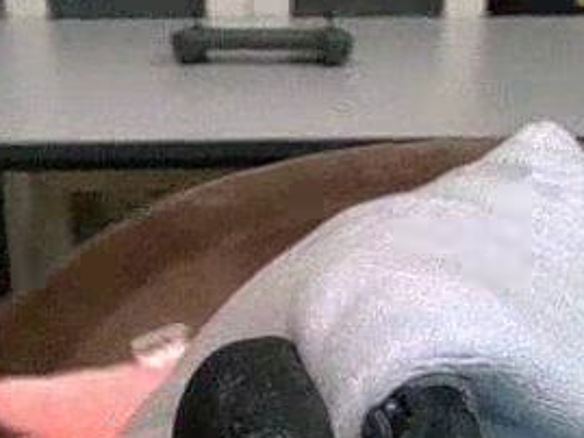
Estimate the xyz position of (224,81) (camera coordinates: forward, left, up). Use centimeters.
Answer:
(94.3, 7.0, 14.1)

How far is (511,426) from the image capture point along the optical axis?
8.7 centimetres

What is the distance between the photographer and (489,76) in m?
0.97

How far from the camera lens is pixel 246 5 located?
1.37m

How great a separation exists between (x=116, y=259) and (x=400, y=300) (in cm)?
51.1

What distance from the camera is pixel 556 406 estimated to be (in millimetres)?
90

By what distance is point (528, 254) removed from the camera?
0.13m

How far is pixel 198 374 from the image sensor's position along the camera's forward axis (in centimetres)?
8.3

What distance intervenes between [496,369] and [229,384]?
0.084ft

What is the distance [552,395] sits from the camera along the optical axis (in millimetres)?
89

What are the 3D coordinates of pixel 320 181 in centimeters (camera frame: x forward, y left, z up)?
(65.4, -2.0, 2.6)

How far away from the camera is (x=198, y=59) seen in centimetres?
103.3

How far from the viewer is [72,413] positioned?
39.4 centimetres

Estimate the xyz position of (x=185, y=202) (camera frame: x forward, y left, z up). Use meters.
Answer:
(0.637, 0.076, 0.011)
